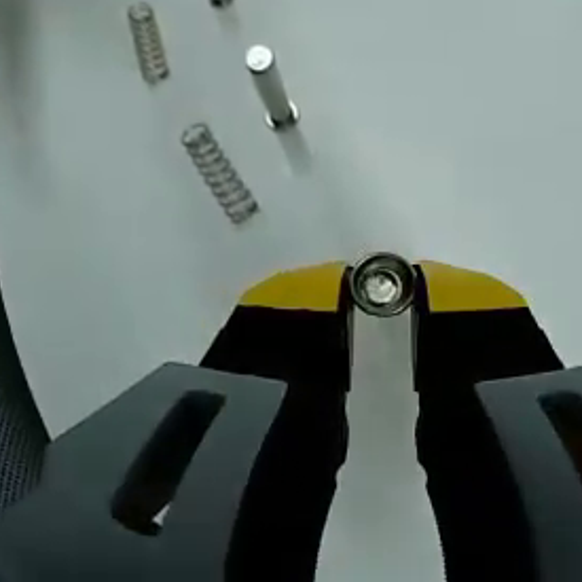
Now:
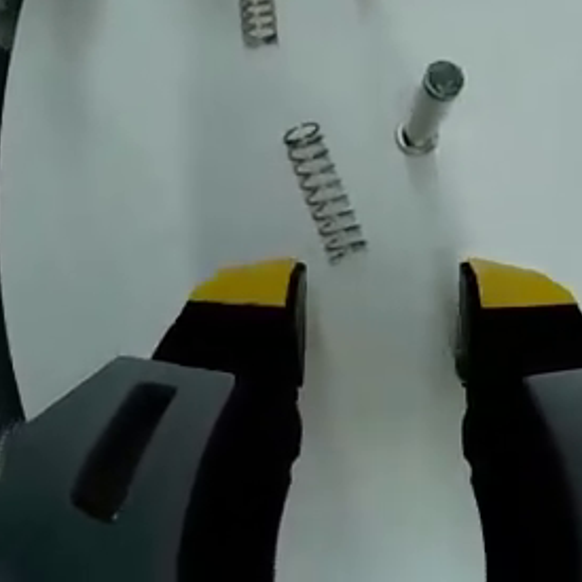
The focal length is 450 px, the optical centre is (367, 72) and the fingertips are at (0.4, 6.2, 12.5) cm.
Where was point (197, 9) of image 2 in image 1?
[109, 66]
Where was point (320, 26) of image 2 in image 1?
[200, 56]
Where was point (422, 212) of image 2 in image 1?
[301, 176]
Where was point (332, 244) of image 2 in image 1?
[234, 212]
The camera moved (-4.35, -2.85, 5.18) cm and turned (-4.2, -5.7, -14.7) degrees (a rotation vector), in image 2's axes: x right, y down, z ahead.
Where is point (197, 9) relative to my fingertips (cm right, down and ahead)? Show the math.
Same point in image 1: (109, 66)
Lens distortion: too large to triangulate
Estimated depth ≈ 20.3 cm
Right of the camera ≈ -8.1 cm
Down from the camera ≈ -3.0 cm
From the fingertips = (right, down, depth) − fingertips = (-8.1, -3.0, 20.3) − (0.4, 6.2, 12.5) = (-8.5, -9.2, 7.8) cm
Between the fingers? no
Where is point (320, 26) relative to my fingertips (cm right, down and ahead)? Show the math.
Same point in image 1: (200, 56)
Lens distortion: too large to triangulate
Estimated depth ≈ 20.1 cm
Right of the camera = (x − centre x) × depth / focal length = (320 − 367) × 20.1 / 450 = -2.1 cm
Down from the camera = (y − centre y) × depth / focal length = (26 − 72) × 20.1 / 450 = -2.1 cm
From the fingertips = (right, down, depth) − fingertips = (-2.1, -2.1, 20.1) − (0.4, 6.2, 12.5) = (-2.5, -8.3, 7.6) cm
Between the fingers? no
